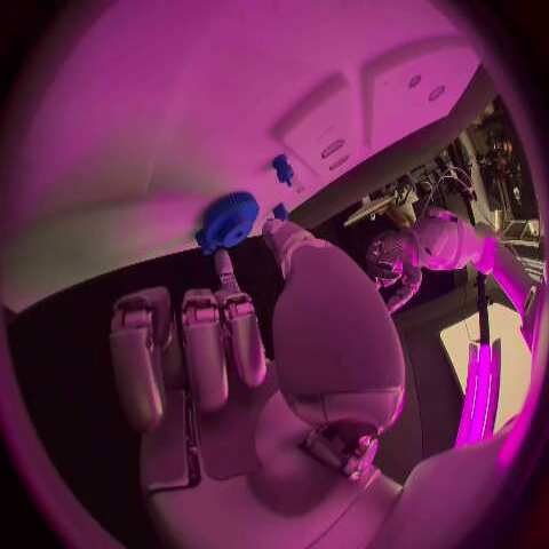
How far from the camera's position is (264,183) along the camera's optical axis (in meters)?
0.14

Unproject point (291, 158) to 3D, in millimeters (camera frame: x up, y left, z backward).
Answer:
(81, -18, -121)

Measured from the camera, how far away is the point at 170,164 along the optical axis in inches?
2.68

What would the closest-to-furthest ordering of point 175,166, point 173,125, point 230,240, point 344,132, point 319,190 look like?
point 173,125 → point 175,166 → point 344,132 → point 230,240 → point 319,190

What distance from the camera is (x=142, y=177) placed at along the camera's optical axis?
61 millimetres

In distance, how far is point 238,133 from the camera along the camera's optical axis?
0.246 ft

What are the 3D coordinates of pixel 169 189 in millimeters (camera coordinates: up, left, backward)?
(45, 66, -84)

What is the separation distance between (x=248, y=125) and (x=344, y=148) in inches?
4.09

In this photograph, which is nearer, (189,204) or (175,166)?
(175,166)

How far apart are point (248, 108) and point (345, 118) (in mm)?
73

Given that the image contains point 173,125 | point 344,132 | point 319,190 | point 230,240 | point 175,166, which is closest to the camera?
point 173,125

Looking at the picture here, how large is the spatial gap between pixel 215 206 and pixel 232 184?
2.5 centimetres

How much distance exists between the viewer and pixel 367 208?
1.29 meters

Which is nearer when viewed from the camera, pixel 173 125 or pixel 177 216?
pixel 173 125

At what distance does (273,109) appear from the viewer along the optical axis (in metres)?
0.07

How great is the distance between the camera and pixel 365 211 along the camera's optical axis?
1.32 metres

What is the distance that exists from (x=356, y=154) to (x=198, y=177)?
0.17 m

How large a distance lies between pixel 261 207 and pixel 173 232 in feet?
0.36

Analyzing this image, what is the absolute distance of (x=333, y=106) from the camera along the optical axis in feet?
0.23

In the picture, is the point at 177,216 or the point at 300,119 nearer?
the point at 300,119

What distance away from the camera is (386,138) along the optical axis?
0.13m

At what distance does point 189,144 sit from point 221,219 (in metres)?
0.07

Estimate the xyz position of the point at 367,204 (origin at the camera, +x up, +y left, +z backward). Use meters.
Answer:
(0.544, -0.954, -1.283)
